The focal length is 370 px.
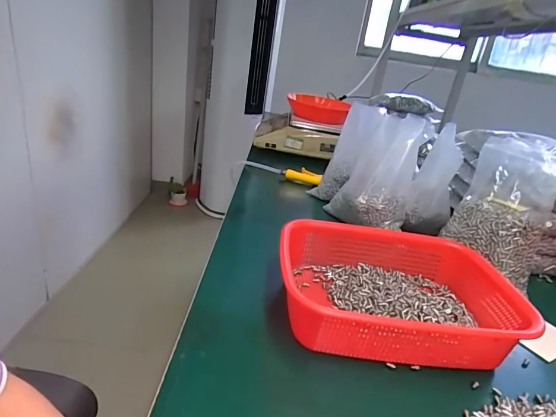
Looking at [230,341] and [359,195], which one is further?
[359,195]

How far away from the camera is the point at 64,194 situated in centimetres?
138.9

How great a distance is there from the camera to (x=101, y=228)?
145.0 centimetres

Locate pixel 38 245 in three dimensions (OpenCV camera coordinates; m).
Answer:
(-0.929, 0.144, 1.426)

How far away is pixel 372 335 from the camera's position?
378 mm

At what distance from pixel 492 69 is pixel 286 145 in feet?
6.517

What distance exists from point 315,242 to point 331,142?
579 mm

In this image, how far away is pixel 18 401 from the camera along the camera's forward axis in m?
0.281

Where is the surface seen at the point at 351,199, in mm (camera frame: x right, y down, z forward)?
(136, -17, 674)

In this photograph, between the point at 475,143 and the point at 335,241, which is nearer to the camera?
the point at 335,241

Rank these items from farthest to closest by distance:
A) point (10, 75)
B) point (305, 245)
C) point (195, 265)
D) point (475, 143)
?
point (195, 265) > point (10, 75) > point (475, 143) > point (305, 245)

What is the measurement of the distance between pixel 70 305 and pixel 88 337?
0.578 feet

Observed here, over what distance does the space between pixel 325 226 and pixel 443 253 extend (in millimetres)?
177

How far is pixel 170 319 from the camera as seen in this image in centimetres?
164.1

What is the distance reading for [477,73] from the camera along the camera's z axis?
2392mm

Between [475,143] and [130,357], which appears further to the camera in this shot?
[130,357]

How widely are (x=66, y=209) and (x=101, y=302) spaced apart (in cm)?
45.0

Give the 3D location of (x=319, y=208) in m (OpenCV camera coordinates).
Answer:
(0.090, 0.001, 0.786)

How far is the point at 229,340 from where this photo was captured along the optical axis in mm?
405

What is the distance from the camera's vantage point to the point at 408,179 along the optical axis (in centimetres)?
68.4

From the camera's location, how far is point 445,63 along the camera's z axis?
1594 mm

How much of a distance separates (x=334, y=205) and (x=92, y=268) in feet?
4.607

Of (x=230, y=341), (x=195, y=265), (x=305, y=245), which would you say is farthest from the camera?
(x=195, y=265)
